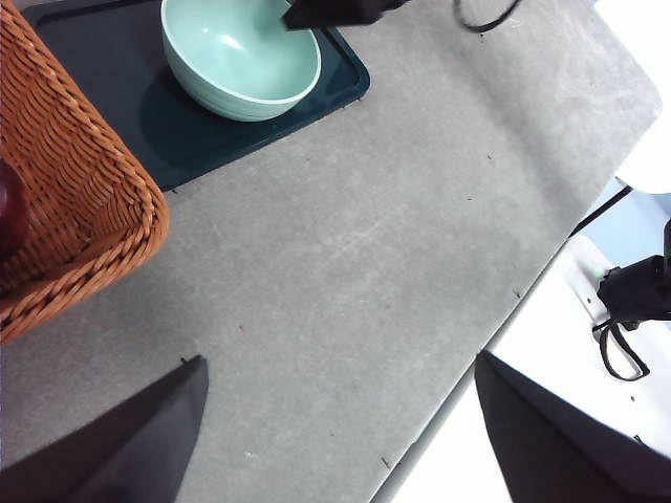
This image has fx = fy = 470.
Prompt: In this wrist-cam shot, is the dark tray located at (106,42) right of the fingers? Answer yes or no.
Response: No.

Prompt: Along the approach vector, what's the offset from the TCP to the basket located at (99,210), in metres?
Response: 0.174 m.

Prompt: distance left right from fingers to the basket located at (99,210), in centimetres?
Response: Left: 14.8 cm.

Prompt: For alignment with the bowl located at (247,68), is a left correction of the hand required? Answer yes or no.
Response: Yes.

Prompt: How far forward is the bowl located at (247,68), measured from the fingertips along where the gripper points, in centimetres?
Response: 34.1 cm.

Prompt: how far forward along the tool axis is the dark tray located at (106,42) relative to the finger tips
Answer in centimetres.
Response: 29.3 cm.

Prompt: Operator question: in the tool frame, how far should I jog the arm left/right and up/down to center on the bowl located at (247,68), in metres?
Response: Left: 0.084 m; up: 0.075 m.

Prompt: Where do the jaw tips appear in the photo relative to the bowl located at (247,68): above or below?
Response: Below.

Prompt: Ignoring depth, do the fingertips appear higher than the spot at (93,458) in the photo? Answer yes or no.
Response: Yes.

